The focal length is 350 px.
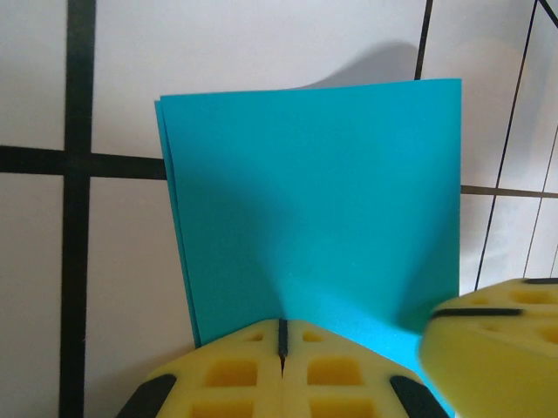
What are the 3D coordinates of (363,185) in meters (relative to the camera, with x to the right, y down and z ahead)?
(0.025, -0.007, 0.100)

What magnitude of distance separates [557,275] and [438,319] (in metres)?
0.352

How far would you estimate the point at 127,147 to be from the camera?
6.1 centimetres

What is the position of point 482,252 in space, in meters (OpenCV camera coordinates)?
(0.115, 0.024, 0.192)

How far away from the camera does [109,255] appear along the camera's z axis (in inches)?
2.47

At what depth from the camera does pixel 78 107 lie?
0.055m

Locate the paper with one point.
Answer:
(323, 200)

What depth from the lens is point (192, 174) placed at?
0.070 metres

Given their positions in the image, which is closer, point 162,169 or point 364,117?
point 162,169

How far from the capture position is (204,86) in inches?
2.68

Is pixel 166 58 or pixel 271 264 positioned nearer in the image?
pixel 166 58

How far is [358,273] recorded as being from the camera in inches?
4.18

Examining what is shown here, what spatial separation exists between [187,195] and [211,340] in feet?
0.116

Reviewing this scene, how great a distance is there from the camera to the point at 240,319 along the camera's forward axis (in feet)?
0.279

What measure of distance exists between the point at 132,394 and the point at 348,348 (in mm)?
46

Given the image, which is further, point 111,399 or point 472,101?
point 472,101

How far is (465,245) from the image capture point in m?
0.172

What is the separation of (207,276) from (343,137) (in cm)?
5.1
